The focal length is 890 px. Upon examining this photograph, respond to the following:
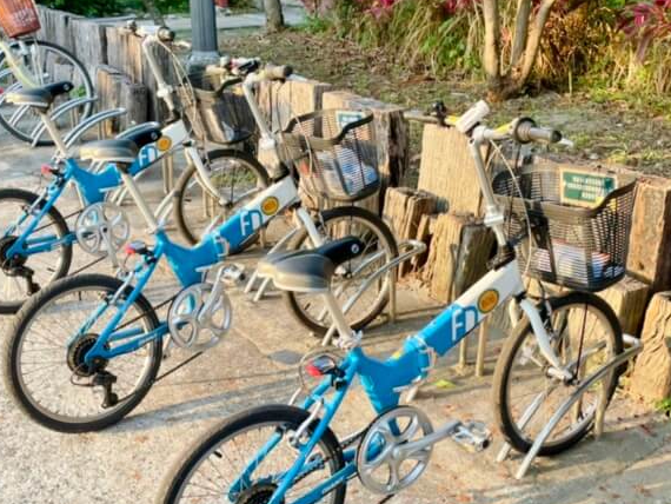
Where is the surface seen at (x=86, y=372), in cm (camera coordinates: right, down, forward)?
(-92, 45, 327)

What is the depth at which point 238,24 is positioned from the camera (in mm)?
12405

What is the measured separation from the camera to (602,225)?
2.90 meters

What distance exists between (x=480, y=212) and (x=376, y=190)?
0.50 meters

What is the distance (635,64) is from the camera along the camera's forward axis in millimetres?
7085

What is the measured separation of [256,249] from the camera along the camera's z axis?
490 centimetres

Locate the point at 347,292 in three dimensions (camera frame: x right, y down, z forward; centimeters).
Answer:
(6, 19, 408)

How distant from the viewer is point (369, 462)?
2614 millimetres

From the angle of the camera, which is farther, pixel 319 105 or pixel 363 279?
pixel 319 105

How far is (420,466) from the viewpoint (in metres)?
2.79

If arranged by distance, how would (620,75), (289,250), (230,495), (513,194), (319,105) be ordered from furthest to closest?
(620,75), (319,105), (289,250), (513,194), (230,495)

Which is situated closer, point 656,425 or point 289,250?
point 656,425

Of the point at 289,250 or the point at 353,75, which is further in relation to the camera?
the point at 353,75

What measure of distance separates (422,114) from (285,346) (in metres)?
1.27

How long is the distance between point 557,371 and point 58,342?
6.18 ft

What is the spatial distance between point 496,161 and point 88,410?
78.7 inches

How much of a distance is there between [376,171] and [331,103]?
0.83 m

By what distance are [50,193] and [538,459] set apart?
7.74ft

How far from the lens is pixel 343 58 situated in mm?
9109

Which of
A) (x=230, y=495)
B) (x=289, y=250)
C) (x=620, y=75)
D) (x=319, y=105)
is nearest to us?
(x=230, y=495)

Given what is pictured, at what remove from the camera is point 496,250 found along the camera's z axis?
418 centimetres

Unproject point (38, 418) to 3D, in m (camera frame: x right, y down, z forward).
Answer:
(-1.09, 0.61, 3.24)

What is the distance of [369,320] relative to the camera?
408 cm
